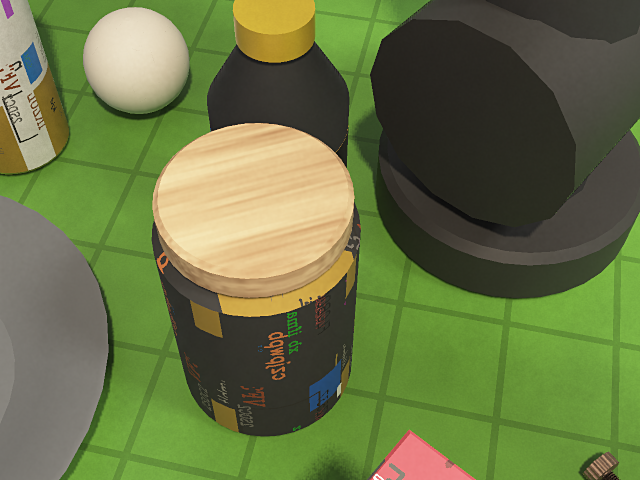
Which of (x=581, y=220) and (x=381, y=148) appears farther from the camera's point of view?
(x=381, y=148)

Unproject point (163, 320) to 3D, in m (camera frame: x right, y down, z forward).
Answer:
(-0.073, 0.038, 0.403)

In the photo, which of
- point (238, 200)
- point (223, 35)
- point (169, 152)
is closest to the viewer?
point (238, 200)

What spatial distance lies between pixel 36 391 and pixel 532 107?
237mm

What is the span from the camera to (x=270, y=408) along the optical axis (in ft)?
1.12

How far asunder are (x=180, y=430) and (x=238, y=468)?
3.1 cm

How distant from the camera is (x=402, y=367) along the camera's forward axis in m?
0.39

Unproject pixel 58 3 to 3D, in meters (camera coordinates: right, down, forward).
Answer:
(-0.165, -0.149, 0.542)

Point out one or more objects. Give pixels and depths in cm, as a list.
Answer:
- ball (136, 60): 44.1 cm

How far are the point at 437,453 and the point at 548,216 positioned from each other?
21.5 cm

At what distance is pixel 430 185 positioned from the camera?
1.282ft

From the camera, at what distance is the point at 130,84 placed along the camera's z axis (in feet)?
1.46

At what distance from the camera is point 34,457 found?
34.7cm

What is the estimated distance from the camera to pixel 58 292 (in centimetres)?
39.4

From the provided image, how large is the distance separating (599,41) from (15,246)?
0.904ft

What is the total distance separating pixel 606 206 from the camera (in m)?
0.40

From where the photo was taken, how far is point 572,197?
404 mm
